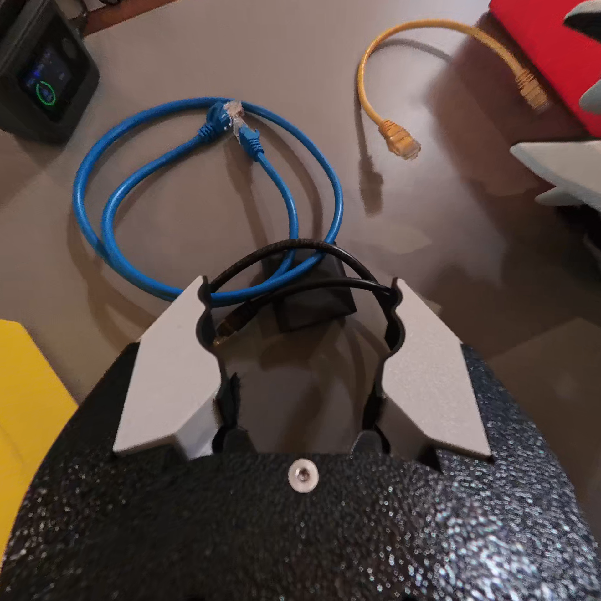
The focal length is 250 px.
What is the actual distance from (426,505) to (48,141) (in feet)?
0.924

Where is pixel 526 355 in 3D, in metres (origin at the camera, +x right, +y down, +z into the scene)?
(0.169, 0.041, 0.188)

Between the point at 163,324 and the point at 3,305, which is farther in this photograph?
the point at 3,305

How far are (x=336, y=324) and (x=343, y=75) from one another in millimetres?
216

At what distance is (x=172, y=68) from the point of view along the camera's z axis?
204 millimetres

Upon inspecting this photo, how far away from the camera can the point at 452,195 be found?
20.7 centimetres

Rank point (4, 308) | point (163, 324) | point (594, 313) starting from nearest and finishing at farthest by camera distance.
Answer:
1. point (163, 324)
2. point (4, 308)
3. point (594, 313)

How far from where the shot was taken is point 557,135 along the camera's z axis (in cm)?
22.9

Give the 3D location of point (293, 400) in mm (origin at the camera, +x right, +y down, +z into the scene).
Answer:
(-5, 67, 168)

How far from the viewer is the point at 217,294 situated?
0.144 meters

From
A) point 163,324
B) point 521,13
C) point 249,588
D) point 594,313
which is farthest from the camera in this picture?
point 521,13

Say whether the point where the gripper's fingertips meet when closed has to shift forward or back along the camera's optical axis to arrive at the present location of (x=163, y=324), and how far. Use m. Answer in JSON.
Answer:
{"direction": "back", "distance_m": 0.058}

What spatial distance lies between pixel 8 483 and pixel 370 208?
0.241 metres

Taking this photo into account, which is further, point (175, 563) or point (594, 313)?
point (594, 313)

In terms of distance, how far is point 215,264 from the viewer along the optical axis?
0.590 ft

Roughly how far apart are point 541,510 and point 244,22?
13.52 inches

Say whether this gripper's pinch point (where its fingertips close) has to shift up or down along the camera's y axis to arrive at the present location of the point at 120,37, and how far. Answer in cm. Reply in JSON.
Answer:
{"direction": "up", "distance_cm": 19.8}

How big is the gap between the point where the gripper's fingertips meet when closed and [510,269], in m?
0.173

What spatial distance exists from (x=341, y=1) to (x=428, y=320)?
31.6cm

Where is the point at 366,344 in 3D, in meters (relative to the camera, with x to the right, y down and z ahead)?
(0.047, 0.031, 0.180)

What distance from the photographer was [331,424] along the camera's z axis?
168 millimetres

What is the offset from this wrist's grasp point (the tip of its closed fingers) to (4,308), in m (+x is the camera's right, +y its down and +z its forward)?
(-0.190, 0.020, 0.009)

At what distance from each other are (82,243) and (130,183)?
53mm

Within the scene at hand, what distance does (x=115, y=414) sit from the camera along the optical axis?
6.4 cm

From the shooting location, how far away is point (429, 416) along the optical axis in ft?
0.212

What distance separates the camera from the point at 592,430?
0.182 metres
